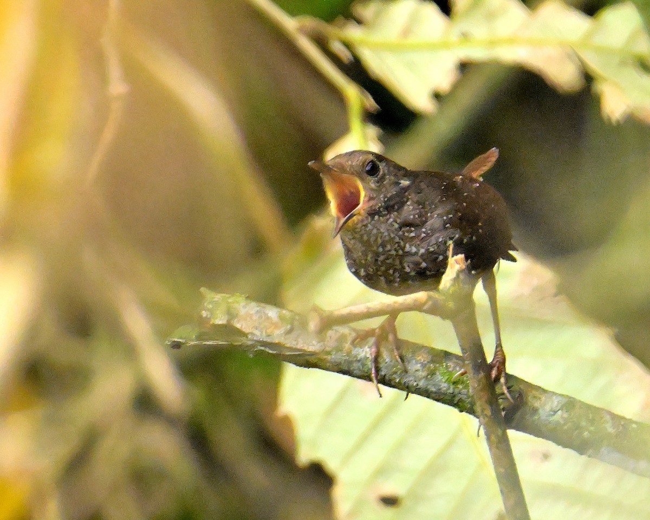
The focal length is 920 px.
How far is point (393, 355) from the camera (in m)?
0.330
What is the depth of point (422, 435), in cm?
44.5
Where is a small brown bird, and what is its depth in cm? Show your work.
Position in the image: (416, 228)
Edge pixels: (311, 162), (494, 280)
Span in pixels = √((494 - 311)² + (280 - 162)²) = 218 px
Real span ≈ 7.5 cm
Depth = focal length × real span / span in pixels = 920 × 7.5 / 218 = 31.7 cm
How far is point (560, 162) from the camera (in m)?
0.450
